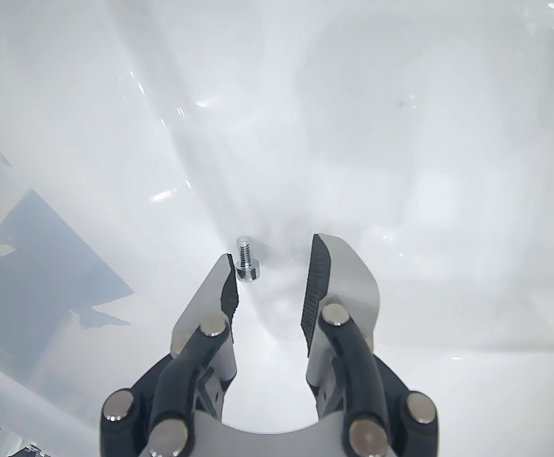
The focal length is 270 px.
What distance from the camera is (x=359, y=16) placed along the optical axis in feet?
0.26

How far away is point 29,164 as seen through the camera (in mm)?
157

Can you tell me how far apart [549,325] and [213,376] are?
6.84 inches

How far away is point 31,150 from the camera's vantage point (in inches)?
5.91

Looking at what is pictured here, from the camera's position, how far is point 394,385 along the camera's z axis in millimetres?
71

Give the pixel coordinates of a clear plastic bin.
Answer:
(433, 119)

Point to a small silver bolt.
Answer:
(247, 259)

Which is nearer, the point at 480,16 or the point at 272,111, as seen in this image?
the point at 480,16

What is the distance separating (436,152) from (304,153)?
0.165ft

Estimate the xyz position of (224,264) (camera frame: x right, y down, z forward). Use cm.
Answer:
(-2.3, 1.6, 11.6)

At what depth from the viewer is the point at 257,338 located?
0.21 meters

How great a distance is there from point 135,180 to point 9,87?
0.253ft

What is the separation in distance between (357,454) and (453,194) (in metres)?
0.10

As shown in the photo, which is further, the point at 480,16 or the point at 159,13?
the point at 159,13

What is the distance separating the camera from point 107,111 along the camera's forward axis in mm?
122

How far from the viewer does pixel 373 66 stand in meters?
0.09

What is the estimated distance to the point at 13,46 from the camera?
0.374 ft

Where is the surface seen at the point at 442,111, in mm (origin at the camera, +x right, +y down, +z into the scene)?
(57, -40, 89)

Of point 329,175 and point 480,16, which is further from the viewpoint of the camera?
point 329,175
